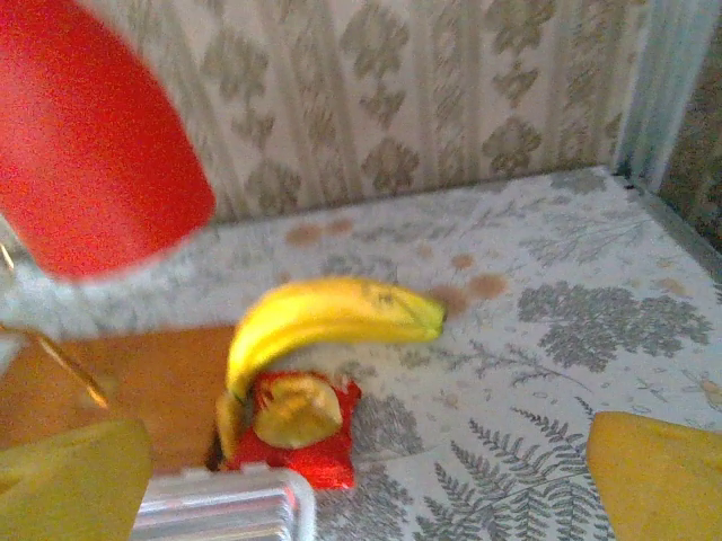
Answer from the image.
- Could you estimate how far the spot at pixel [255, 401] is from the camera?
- It's 30.0 cm away.
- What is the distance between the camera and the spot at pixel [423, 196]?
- It's roughly 49.5 cm from the lens.
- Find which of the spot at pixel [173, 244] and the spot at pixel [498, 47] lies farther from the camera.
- Farther: the spot at pixel [498, 47]
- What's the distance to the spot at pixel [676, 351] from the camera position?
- 30.1 cm, roughly.
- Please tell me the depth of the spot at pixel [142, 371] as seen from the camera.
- Roughly 34.0 cm from the viewpoint.
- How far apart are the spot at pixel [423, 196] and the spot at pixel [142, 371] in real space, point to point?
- About 32.7 cm.
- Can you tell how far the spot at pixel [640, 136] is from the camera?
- The spot at pixel [640, 136] sits about 47.5 cm away.
